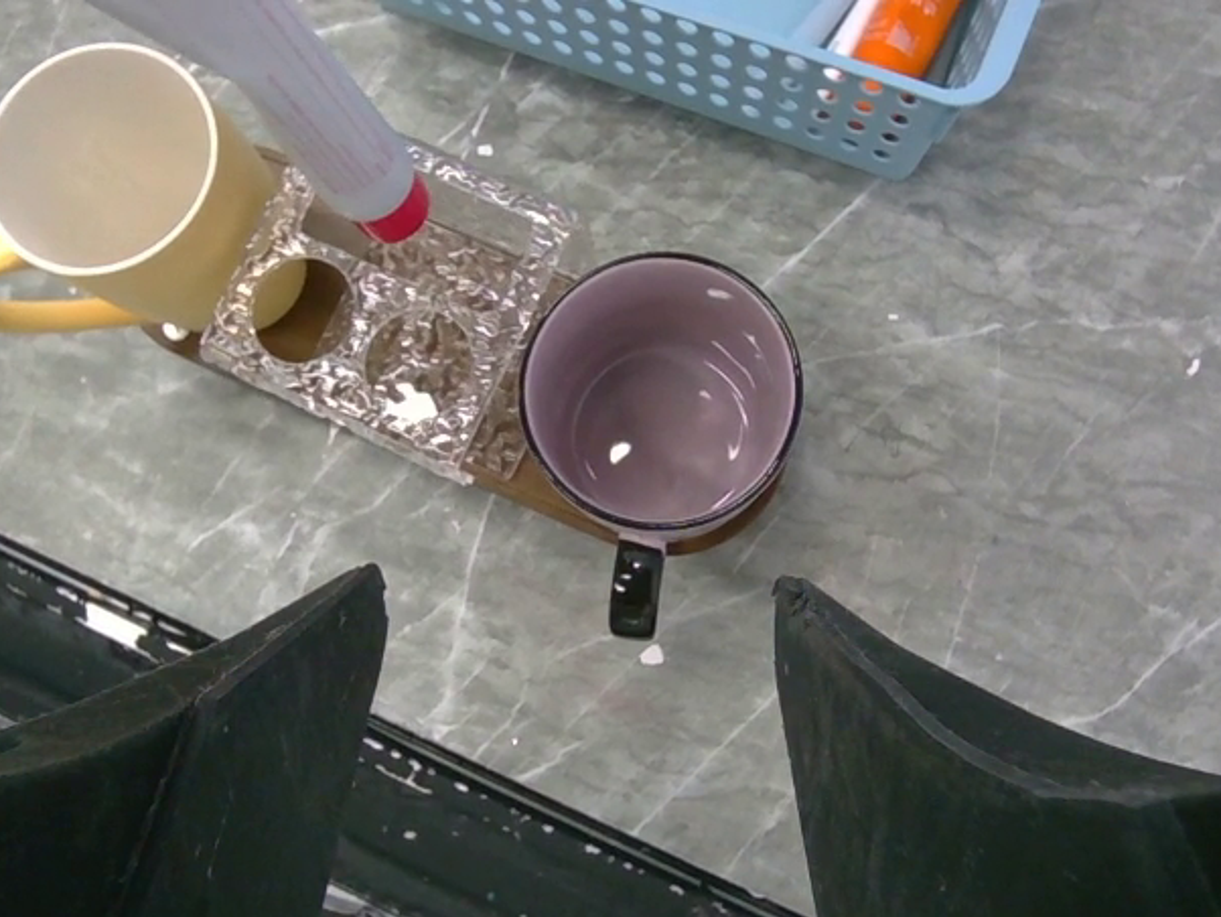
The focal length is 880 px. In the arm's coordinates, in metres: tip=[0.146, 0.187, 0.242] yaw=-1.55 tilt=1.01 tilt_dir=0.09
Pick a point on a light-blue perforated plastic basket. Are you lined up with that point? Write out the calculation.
Light-blue perforated plastic basket: pixel (771, 86)
Spot straight below the gripper: (636, 600)
Gap right in the picture ≈ 0.051 m
Gap up in the picture ≈ 0.205 m
Picture right, in the arm's axes = (cos(yaw), sin(yaw)) = (cos(-1.55), sin(-1.55)) = (0.021, -1.000)
Picture up, in the arm's axes = (-sin(yaw), cos(yaw)) = (1.000, 0.021)
Move = gap right × picture right + gap up × picture up = 0.051 × (0.021, -1.000) + 0.205 × (1.000, 0.021) = (0.206, -0.047) m
Goal = tip + move = (0.146, 0.187) + (0.206, -0.047) = (0.352, 0.140) m
Length of the move = √(0.206² + (-0.047)²) = 0.211 m
Lined up (within 0.02 m)? 0.211 ≥ 0.02, so no
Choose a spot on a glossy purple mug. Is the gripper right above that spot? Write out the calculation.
Glossy purple mug: pixel (658, 374)
Spot straight below the gripper: (636, 600)
Gap right in the picture ≈ 0.005 m
Gap up in the picture ≈ 0.089 m
Picture right, in the arm's axes = (cos(yaw), sin(yaw)) = (cos(-1.55), sin(-1.55)) = (0.021, -1.000)
Picture up, in the arm's axes = (-sin(yaw), cos(yaw)) = (1.000, 0.021)
Move = gap right × picture right + gap up × picture up = 0.005 × (0.021, -1.000) + 0.089 × (1.000, 0.021) = (0.089, -0.003) m
Goal = tip + move = (0.146, 0.187) + (0.089, -0.003) = (0.235, 0.184) m
Length of the move = √(0.089² + (-0.003)²) = 0.089 m
Lined up (within 0.02 m)? 0.089 ≥ 0.02, so no
